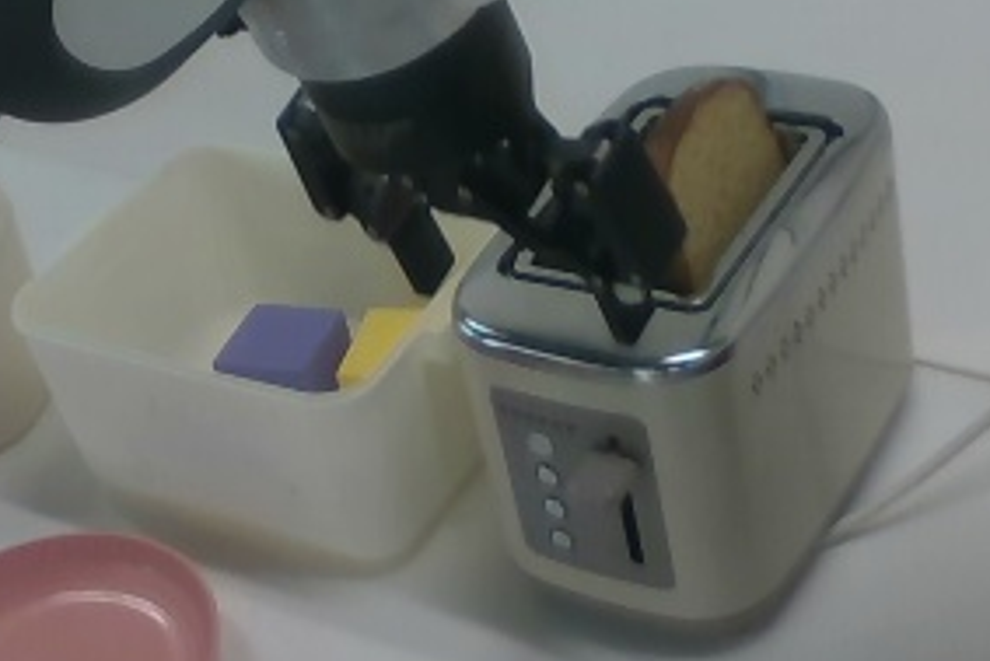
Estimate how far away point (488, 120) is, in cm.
70.2
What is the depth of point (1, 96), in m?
0.582
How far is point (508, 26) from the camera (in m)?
0.705
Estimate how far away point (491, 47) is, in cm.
69.1
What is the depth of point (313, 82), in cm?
69.6
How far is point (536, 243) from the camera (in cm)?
74.1
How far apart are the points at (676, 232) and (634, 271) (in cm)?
2.2
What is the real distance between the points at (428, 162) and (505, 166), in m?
0.033
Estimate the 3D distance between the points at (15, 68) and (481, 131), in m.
0.187
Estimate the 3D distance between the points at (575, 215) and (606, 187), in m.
0.043
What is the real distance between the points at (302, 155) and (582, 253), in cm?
11.5
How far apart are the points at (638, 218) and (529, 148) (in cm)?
4.4
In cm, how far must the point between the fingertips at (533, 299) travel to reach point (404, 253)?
5.3
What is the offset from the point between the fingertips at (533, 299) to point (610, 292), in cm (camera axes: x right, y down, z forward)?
2.3, -0.5, -5.3
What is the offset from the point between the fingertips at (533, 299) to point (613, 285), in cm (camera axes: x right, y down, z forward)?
2.3, -0.8, -6.5
